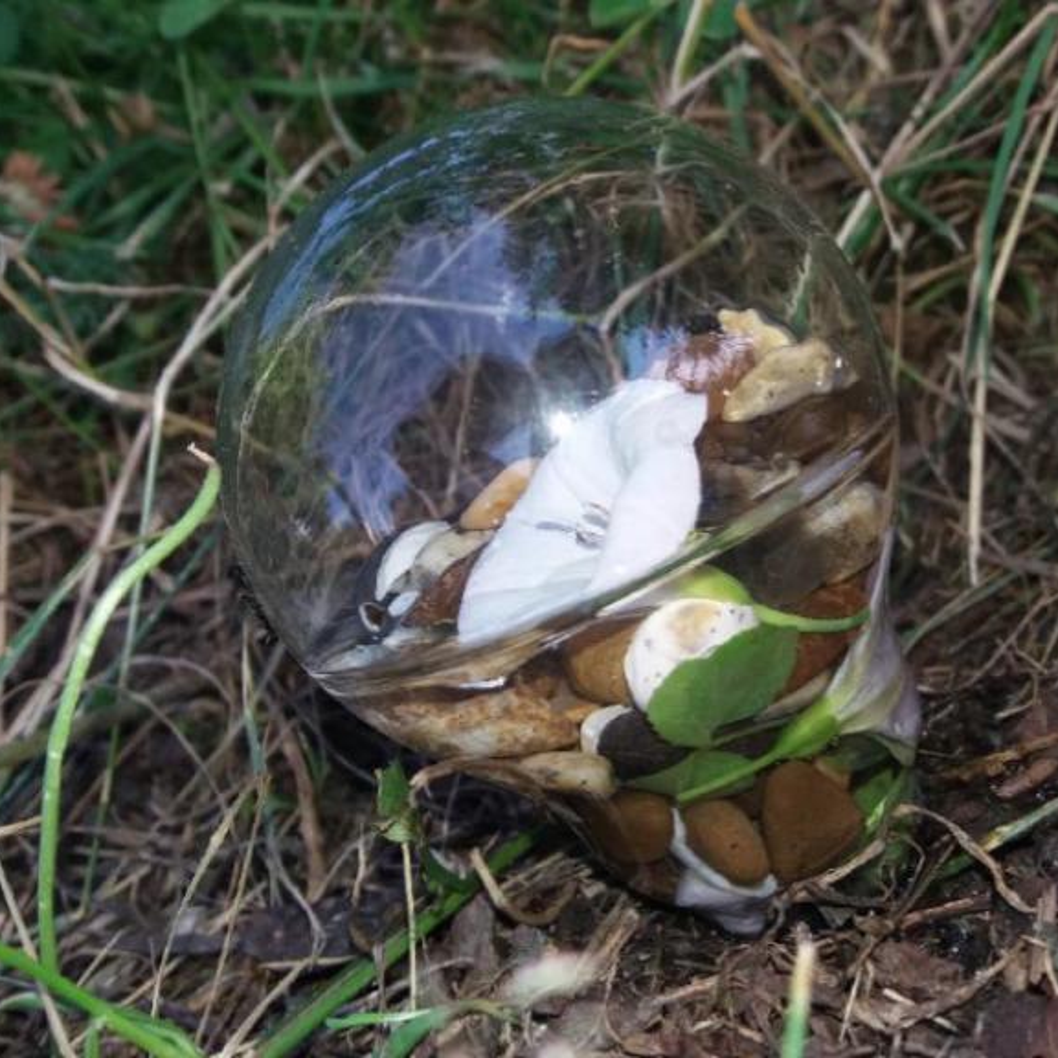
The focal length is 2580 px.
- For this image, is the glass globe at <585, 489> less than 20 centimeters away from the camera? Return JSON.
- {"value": false}
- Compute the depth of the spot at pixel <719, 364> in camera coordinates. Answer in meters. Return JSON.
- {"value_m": 0.317}
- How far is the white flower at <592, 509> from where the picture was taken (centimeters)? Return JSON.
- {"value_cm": 30.9}
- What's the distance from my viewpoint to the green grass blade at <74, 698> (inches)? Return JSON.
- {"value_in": 12.2}
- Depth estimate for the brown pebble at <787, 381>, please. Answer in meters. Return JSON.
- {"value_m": 0.319}
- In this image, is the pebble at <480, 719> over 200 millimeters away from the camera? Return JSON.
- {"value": true}
